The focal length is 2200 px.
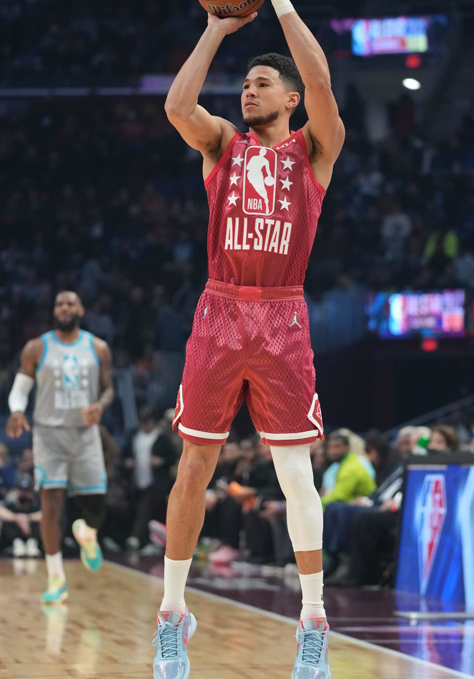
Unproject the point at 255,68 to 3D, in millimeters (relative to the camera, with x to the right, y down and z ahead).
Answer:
(73, -1045, 8466)

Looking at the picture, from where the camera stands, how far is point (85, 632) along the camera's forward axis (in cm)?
1263

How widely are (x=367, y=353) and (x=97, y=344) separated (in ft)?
69.8

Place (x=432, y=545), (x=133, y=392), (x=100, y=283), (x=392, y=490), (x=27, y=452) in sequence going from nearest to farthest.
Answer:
(x=432, y=545) < (x=392, y=490) < (x=27, y=452) < (x=133, y=392) < (x=100, y=283)

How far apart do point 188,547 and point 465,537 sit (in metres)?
7.12

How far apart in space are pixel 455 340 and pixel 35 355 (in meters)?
20.2

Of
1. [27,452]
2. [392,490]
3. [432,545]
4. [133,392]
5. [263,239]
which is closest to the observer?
[263,239]

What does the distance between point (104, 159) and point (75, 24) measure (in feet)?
12.5

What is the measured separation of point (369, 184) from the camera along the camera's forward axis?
41.3m

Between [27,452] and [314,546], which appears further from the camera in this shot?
[27,452]

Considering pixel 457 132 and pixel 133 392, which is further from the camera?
pixel 457 132

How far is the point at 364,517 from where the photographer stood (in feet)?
59.0

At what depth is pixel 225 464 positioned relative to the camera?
24.5m

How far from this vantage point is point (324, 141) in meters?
8.29

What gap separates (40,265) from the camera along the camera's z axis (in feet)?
130

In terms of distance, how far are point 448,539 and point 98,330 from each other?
20.6 m

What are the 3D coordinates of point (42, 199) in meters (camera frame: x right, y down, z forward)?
(-3.76, -2.70, 42.48)

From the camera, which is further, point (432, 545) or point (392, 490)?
point (392, 490)

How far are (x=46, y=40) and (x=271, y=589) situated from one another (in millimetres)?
29571

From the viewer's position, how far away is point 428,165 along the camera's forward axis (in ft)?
136

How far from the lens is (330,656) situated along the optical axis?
1104 cm

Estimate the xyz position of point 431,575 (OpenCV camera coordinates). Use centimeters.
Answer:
(142, 172, 1603)

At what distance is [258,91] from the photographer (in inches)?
330
